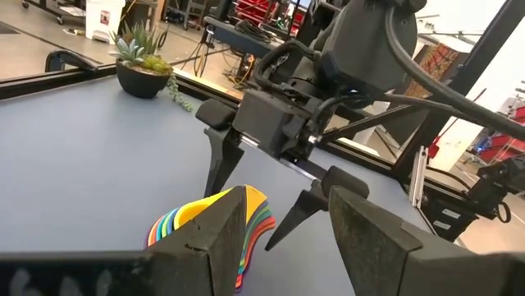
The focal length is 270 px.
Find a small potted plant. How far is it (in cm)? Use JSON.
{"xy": [144, 71], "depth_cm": 49.5}
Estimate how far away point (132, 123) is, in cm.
43.7
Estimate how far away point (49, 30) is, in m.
3.21
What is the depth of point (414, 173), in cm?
61.5
